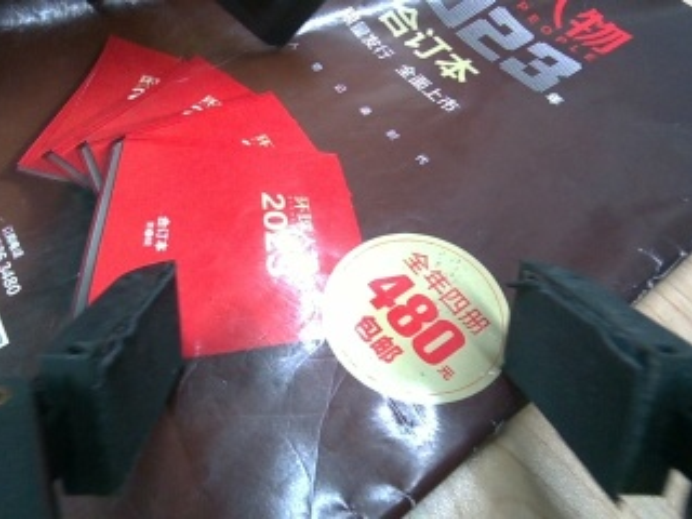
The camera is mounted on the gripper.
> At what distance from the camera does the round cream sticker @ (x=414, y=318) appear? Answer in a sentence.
In camera coordinates, the round cream sticker @ (x=414, y=318) has a depth of 110 mm.
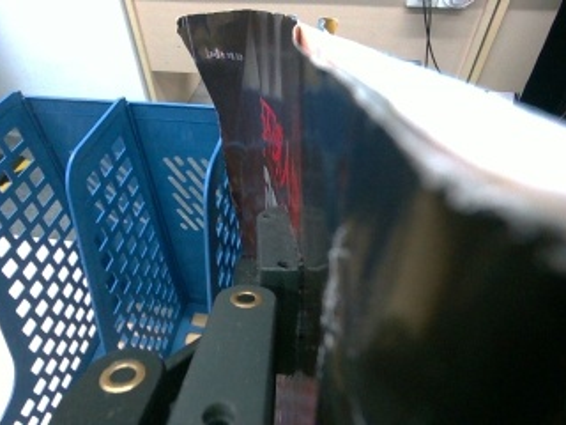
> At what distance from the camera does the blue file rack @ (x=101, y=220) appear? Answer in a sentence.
In camera coordinates, the blue file rack @ (x=101, y=220) has a depth of 250 mm.
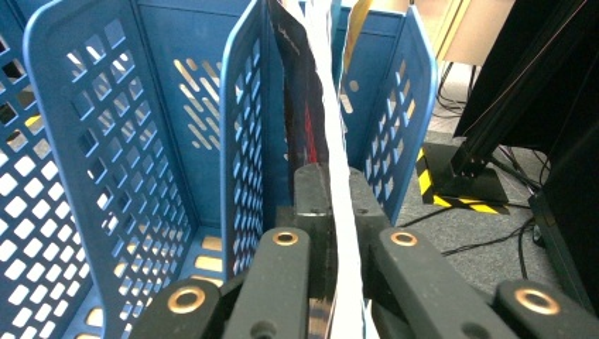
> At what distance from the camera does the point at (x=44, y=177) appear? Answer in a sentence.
In camera coordinates, the point at (x=44, y=177) has a depth of 238 mm.
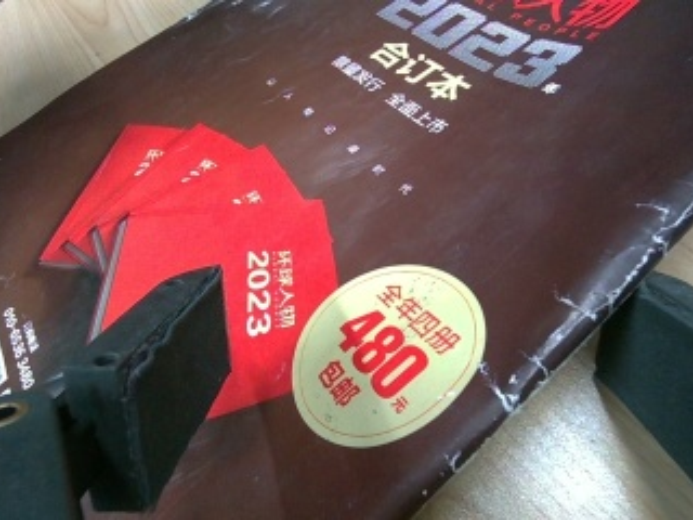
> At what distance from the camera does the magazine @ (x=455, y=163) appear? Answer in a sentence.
In camera coordinates, the magazine @ (x=455, y=163) has a depth of 129 mm.
